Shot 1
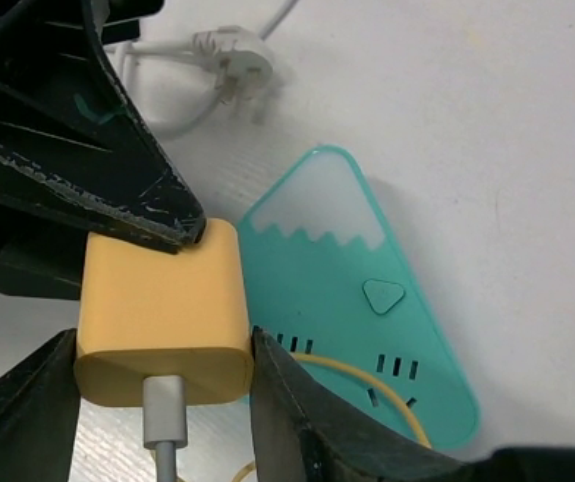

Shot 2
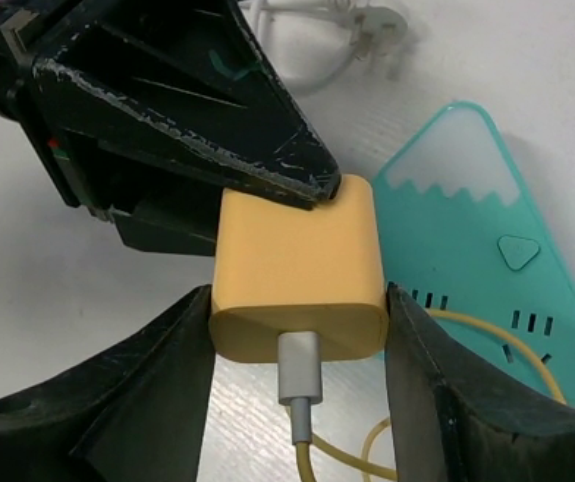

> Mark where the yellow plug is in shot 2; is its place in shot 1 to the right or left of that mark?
left
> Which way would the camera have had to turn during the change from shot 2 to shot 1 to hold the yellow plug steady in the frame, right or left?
left
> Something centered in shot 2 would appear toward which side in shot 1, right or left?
left
